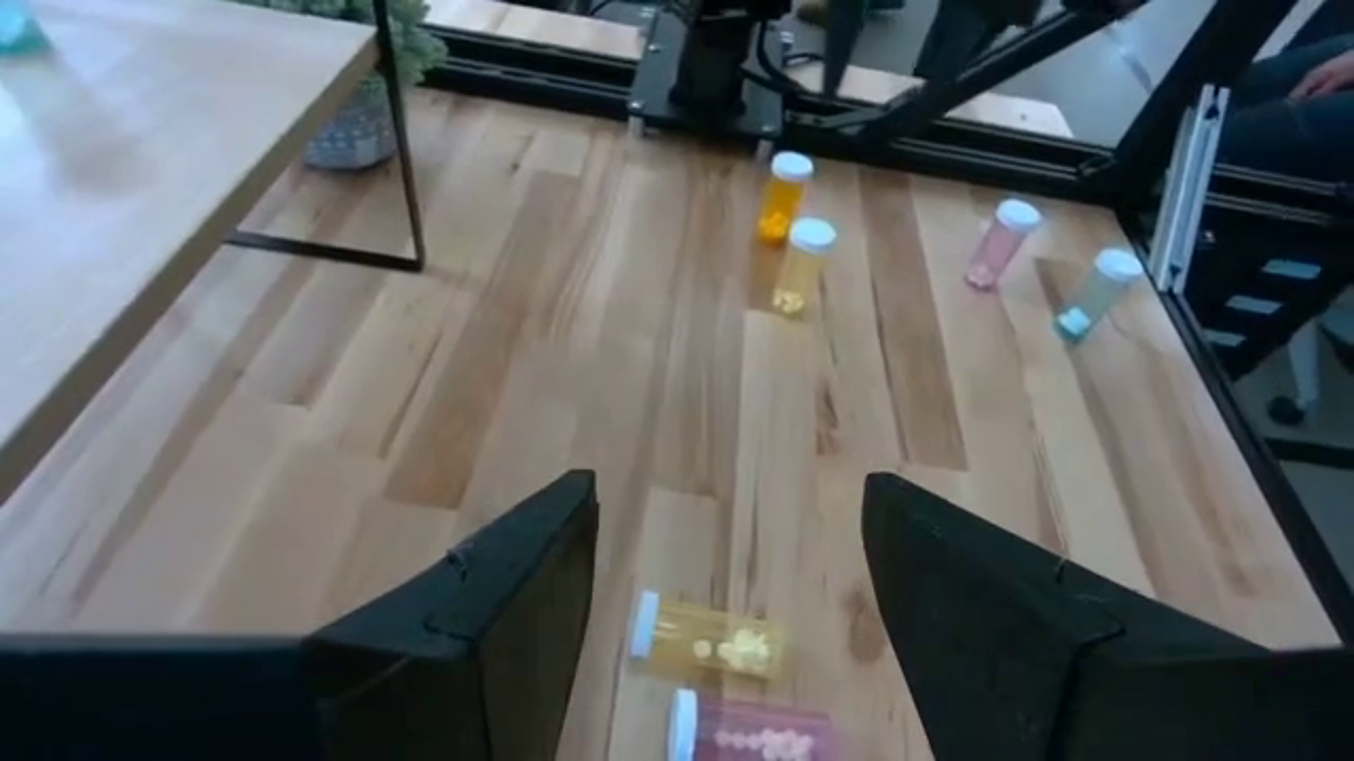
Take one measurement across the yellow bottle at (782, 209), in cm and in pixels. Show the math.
Physical size ≈ 6.4 cm
Edge pixels: (774, 244), (795, 153)
Size in the image = sqrt((795 - 774)^2 + (244 - 153)^2) = 93 px
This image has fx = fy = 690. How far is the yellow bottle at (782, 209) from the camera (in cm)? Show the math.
Depth = focal length * physical size / size in the image = 690 * 6.4 / 93 = 47.5 cm
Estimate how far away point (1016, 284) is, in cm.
50.2
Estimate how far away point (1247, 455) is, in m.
0.422
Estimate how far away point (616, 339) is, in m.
0.414
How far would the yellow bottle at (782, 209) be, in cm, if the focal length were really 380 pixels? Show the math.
Depth = focal length * physical size / size in the image = 380 * 6.4 / 93 = 26.2 cm
